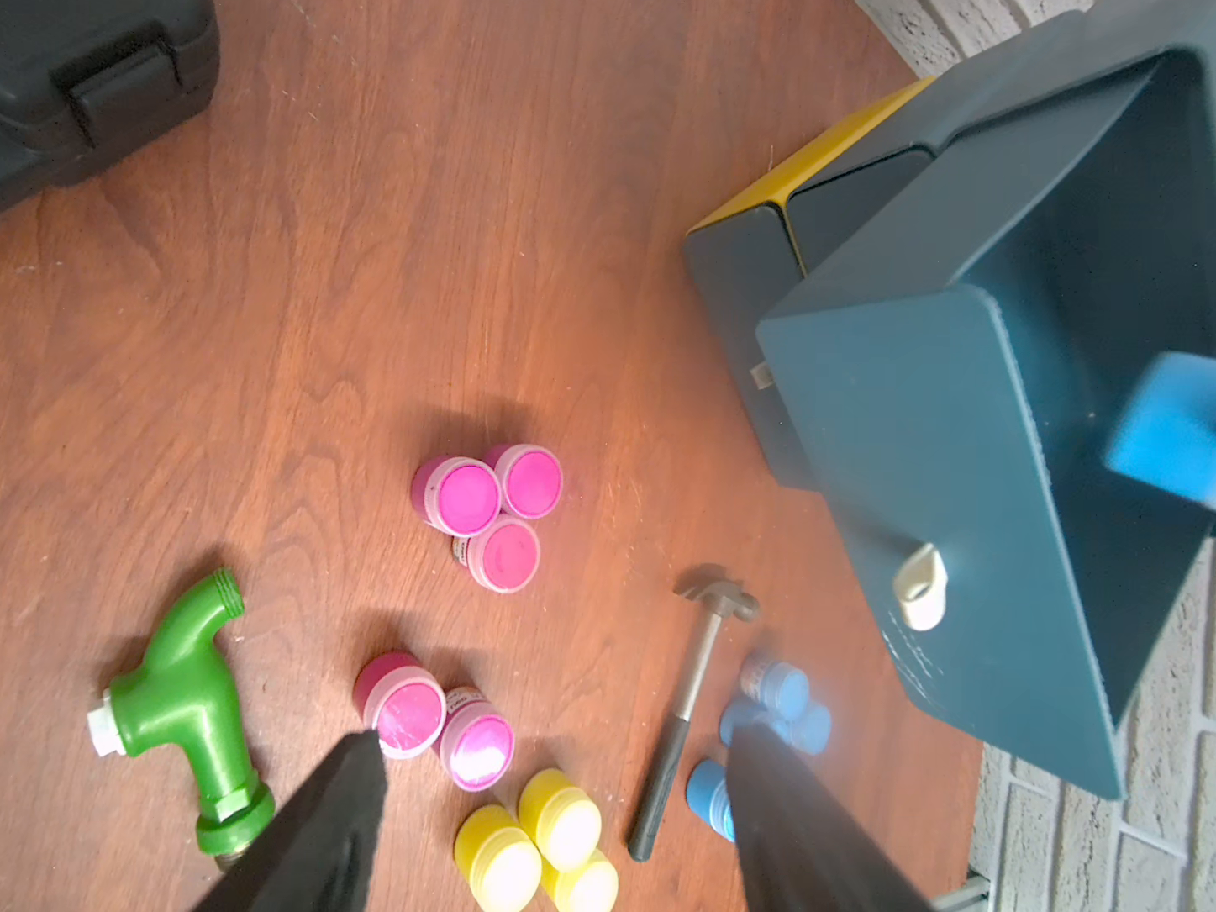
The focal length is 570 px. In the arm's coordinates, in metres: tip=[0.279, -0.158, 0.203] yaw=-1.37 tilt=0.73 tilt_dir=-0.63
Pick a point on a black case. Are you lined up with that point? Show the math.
Black case: at (38, 13)
Where the gripper would land, going straight down: (329, 545)
Error right in the image ≈ -0.085 m
Error up in the image ≈ 0.154 m
Image right, in the arm's axes = (cos(yaw), sin(yaw)) = (cos(-1.37), sin(-1.37)) = (0.199, -0.980)
Image up, in the arm's axes = (-sin(yaw), cos(yaw)) = (0.980, 0.199)
Move = error right × image right + error up × image up = -0.085 × (0.199, -0.980) + 0.154 × (0.980, 0.199) = (0.134, 0.114) m
New position = tip + move = (0.279, -0.158) + (0.134, 0.114) = (0.413, -0.044) m
Distance to move = √(0.134² + 0.114²) = 0.176 m
Lined up (within 0.02 m)? 0.176 ≥ 0.02, so no
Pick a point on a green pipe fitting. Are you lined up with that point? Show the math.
Green pipe fitting: at (166, 703)
Where the gripper would land, going straight down: (329, 545)
Error right in the image ≈ -0.059 m
Error up in the image ≈ -0.045 m
Image right, in the arm's axes = (cos(yaw), sin(yaw)) = (cos(-1.37), sin(-1.37)) = (0.199, -0.980)
Image up, in the arm's axes = (-sin(yaw), cos(yaw)) = (0.980, 0.199)
Move = error right × image right + error up × image up = -0.059 × (0.199, -0.980) + (-0.045) × (0.980, 0.199) = (-0.056, 0.049) m
New position = tip + move = (0.279, -0.158) + (-0.056, 0.049) = (0.223, -0.109) m
Distance to move = √((-0.056)² + 0.049²) = 0.074 m
Lined up (within 0.02 m)? 0.074 ≥ 0.02, so no
